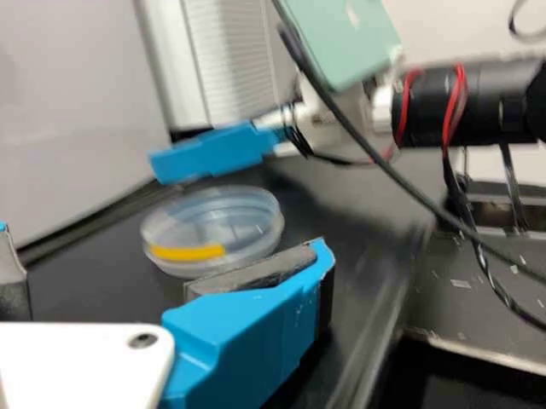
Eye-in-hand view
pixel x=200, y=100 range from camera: 49.1 cm
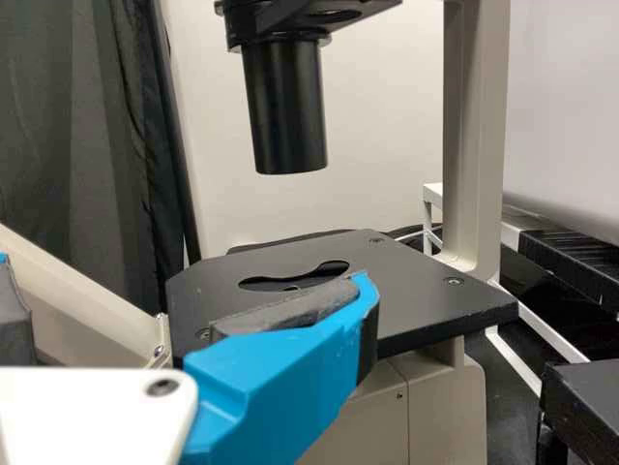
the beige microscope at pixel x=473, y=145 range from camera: 29.8 cm
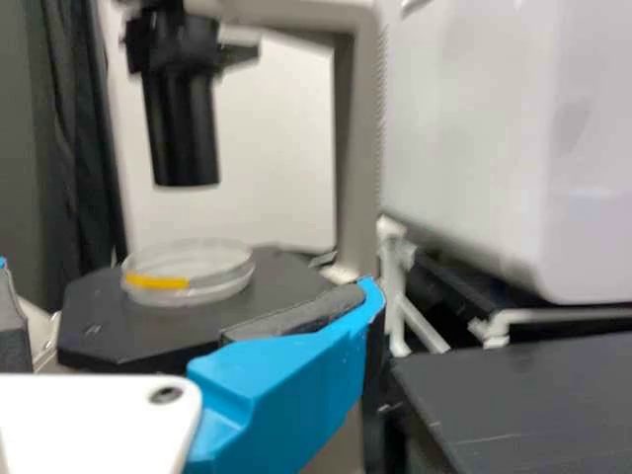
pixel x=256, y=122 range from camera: 107.2 cm
